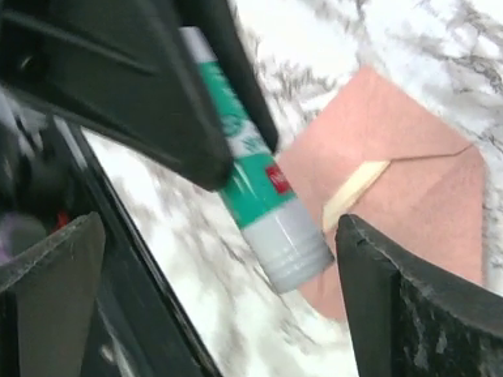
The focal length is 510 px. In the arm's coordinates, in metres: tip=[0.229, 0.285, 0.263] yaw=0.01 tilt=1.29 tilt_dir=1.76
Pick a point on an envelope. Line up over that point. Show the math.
Envelope: pixel (423, 196)
Going straight down, the gripper lands at: (428, 299)
Error right in the picture: about 0.009 m
Error up in the picture: about 0.069 m
Picture right, in the arm's axes = (cos(yaw), sin(yaw)) = (cos(0.01), sin(0.01)) = (1.000, 0.010)
Picture up, in the arm's axes = (-sin(yaw), cos(yaw)) = (-0.010, 1.000)
Move = error right * picture right + error up * picture up = 0.009 * (1.000, 0.010) + 0.069 * (-0.010, 1.000) = (0.008, 0.069) m
Goal = tip + move = (0.229, 0.285) + (0.008, 0.069) = (0.237, 0.354) m
Distance to move = sqrt(0.008^2 + 0.069^2) = 0.069 m
Lined up before moving (within 0.02 m)? 0.069 >= 0.02, so no
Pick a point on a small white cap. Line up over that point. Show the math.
Small white cap: pixel (288, 241)
Going straight down, the gripper lands at: (428, 299)
Error right in the picture: about 0.021 m (measured parallel to the ground, though from here the point appears left of the landing spot)
Error up in the picture: about -0.006 m (measured parallel to the ground, though from here the point appears above the landing spot)
Picture right, in the arm's axes = (cos(yaw), sin(yaw)) = (cos(0.01), sin(0.01)) = (1.000, 0.010)
Picture up, in the arm's axes = (-sin(yaw), cos(yaw)) = (-0.010, 1.000)
Move = error right * picture right + error up * picture up = 0.021 * (1.000, 0.010) + (-0.006) * (-0.010, 1.000) = (0.021, -0.006) m
Goal = tip + move = (0.229, 0.285) + (0.021, -0.006) = (0.250, 0.279) m
Distance to move = sqrt(0.021^2 + (-0.006)^2) = 0.022 m
Lined up before moving (within 0.02 m)? 0.022 >= 0.02, so no
